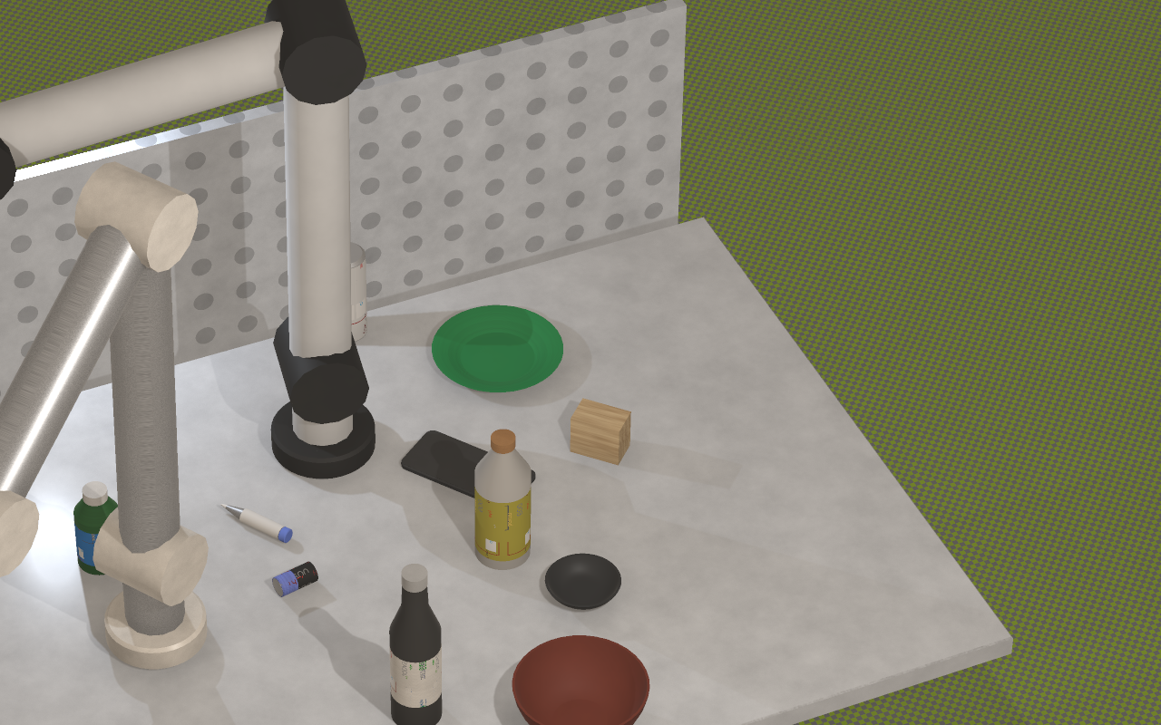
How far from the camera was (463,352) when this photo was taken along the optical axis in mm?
5469

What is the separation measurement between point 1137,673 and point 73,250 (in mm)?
1849

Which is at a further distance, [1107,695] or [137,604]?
[1107,695]

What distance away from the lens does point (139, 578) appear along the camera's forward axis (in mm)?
4956

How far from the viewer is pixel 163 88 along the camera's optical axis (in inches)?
191.92

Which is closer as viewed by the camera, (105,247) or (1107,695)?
(105,247)

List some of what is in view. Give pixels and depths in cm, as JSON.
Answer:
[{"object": "bowl", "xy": [582, 581], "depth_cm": 516.0}, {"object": "marker", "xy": [261, 523], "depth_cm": 520.9}]

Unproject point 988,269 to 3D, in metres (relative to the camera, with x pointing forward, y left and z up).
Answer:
(7.015, -0.672, 0.153)

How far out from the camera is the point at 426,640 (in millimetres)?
4883

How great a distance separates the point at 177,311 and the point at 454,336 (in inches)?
14.43

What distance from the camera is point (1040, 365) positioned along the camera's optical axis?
683.9 centimetres

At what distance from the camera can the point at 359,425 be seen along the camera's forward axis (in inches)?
209.29

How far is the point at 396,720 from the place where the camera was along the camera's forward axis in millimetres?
4978

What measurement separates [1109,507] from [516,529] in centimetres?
171.0

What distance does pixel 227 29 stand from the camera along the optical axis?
7.468 m

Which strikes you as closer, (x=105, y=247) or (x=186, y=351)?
(x=105, y=247)

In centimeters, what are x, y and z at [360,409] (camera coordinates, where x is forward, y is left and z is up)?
(533.9, 27.6, -5.9)

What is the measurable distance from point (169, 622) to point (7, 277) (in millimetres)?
585
